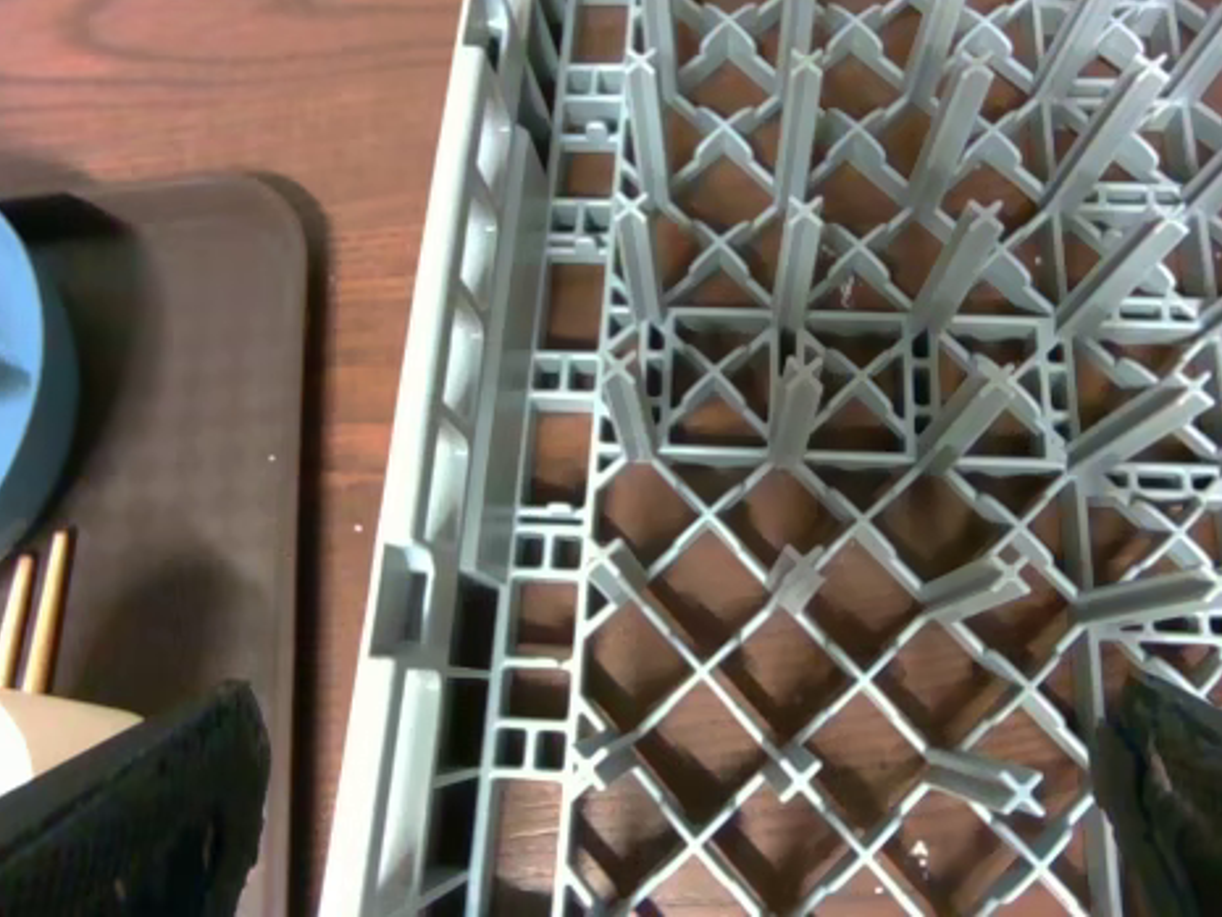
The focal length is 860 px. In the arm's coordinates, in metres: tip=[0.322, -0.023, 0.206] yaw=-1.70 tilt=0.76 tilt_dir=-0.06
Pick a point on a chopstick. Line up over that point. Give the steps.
Chopstick: pixel (56, 576)
Where the gripper would land: (709, 740)
Gap right in the picture ≈ -0.247 m
Gap up in the picture ≈ 0.056 m
Picture right, in the arm's axes = (cos(yaw), sin(yaw)) = (cos(-1.70), sin(-1.70)) = (-0.129, -0.992)
Picture up, in the arm's axes = (-sin(yaw), cos(yaw)) = (0.992, -0.129)
Move = gap right × picture right + gap up × picture up = -0.247 × (-0.129, -0.992) + 0.056 × (0.992, -0.129) = (0.087, 0.238) m
Goal = tip + move = (0.322, -0.023) + (0.087, 0.238) = (0.409, 0.215) m
Length of the move = √(0.087² + 0.238²) = 0.253 m
Already lined up (within 0.02 m)? 0.253 ≥ 0.02, so no
